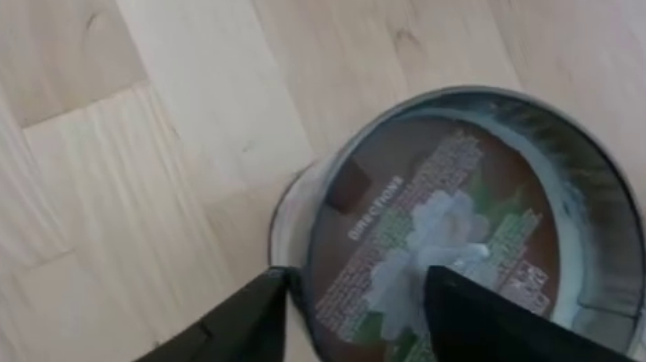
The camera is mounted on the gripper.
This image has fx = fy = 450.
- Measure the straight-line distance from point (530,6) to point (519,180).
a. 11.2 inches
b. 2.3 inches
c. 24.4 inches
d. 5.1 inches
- d
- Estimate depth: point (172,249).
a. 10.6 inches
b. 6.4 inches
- b
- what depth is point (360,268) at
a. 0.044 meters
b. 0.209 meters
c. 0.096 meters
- c
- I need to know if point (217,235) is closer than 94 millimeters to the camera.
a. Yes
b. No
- b
